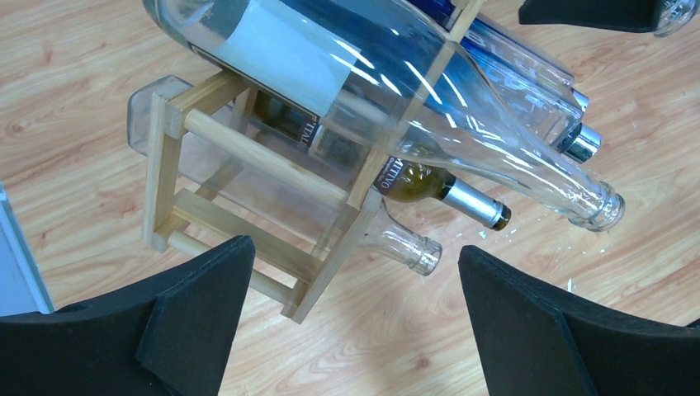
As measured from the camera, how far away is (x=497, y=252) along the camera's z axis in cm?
44.5

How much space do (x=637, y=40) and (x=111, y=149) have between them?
0.692 metres

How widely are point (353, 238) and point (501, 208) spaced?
209mm

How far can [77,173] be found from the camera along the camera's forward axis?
0.397 m

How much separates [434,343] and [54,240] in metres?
0.449

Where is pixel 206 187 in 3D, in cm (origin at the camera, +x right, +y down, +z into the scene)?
(-11.9, -1.1, 28.3)

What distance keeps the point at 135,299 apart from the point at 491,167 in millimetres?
189

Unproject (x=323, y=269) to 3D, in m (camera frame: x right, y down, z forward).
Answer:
(-0.020, 0.042, 0.220)

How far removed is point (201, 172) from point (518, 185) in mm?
220

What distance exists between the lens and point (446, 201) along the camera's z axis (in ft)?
1.166

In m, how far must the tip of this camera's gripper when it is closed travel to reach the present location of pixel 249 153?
0.082

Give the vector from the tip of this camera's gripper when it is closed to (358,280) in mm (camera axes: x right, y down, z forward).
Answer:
(4, 76, 275)

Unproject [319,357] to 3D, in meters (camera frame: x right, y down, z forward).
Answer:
(-0.043, 0.182, 0.413)

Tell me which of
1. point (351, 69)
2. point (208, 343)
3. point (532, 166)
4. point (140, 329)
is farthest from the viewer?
point (532, 166)

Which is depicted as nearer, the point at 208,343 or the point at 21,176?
the point at 208,343

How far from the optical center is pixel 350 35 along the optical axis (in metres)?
0.187

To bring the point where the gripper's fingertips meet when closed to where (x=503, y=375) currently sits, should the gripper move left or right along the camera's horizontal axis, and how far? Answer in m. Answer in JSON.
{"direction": "right", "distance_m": 0.043}

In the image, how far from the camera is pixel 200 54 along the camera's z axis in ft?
0.640

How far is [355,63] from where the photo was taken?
189 millimetres

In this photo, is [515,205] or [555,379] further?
[515,205]

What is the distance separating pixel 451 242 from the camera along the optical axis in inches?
17.30

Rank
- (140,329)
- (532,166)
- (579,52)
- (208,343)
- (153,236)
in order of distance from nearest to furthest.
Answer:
(140,329) → (208,343) → (532,166) → (153,236) → (579,52)

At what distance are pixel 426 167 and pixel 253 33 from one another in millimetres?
204

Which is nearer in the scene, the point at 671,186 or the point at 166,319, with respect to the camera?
the point at 166,319

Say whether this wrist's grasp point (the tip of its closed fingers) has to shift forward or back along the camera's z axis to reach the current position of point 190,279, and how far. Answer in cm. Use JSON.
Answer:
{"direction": "back", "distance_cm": 5.3}

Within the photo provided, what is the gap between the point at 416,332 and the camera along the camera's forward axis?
427mm

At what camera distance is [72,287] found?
0.390 m
